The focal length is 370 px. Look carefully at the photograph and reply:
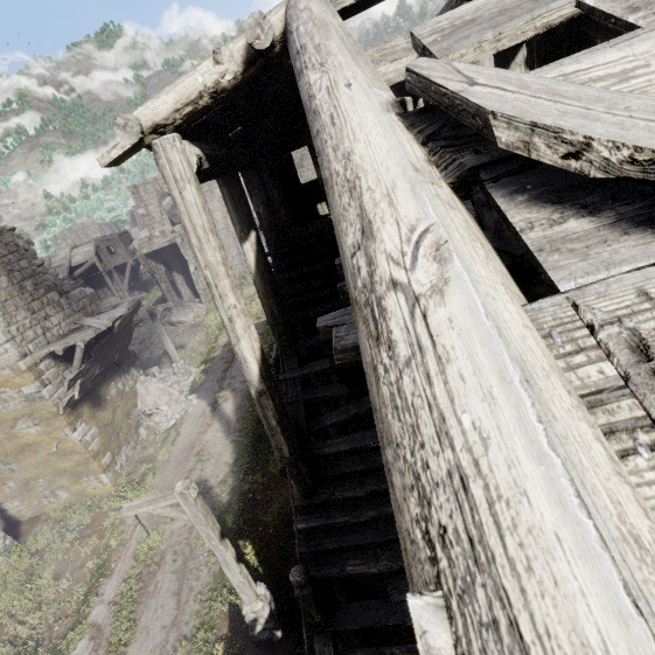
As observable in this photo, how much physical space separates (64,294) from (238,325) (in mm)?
16841

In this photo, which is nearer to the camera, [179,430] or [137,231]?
[179,430]

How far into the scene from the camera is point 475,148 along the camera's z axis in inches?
61.5

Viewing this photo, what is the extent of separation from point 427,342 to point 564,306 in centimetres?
41

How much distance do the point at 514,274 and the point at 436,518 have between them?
2735 mm

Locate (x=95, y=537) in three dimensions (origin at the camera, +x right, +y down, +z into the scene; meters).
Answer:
(-8.39, 7.56, 13.24)

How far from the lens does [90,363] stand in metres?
14.7

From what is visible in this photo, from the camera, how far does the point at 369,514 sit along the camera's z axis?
634 cm

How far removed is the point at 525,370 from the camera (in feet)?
2.95

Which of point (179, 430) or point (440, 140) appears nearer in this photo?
point (440, 140)

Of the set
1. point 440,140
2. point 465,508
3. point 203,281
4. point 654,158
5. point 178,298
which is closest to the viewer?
point 465,508

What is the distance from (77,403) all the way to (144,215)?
24.6 metres

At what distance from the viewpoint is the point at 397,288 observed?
1.18 metres

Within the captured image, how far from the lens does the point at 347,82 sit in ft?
7.10

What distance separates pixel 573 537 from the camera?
68 centimetres

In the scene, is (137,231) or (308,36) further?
(137,231)

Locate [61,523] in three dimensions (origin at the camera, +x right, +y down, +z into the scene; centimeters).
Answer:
(-1064, 782, 1460)

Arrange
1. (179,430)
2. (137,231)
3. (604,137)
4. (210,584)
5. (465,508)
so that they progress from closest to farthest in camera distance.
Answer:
1. (465,508)
2. (604,137)
3. (210,584)
4. (179,430)
5. (137,231)

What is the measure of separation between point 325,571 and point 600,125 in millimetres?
6802

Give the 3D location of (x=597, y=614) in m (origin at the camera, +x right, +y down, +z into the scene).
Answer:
(0.42, 0.45, 0.61)

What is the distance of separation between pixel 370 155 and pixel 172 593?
1300 centimetres

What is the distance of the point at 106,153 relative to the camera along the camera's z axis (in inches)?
199

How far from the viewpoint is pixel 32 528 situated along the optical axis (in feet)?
49.4
